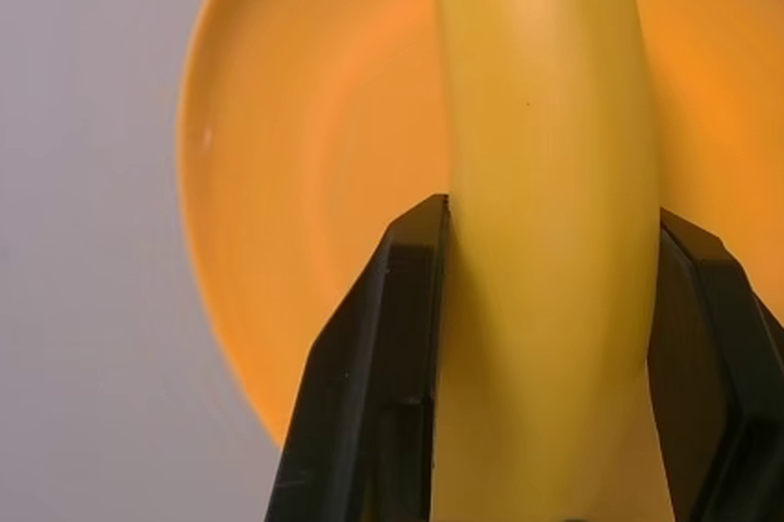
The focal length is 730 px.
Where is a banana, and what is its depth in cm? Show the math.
Position in the image: (553, 180)
Edge pixels: (454, 156), (655, 157)
Apparent size = √((655 − 454)² + (157 − 156)²) = 201 px
Real size ≈ 2.9 cm
Distance from the camera = focal length × real size ÷ apparent size = 730 × 2.9 ÷ 201 = 10.5 cm
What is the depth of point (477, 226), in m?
0.106
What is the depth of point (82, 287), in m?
0.292
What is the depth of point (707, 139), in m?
0.148
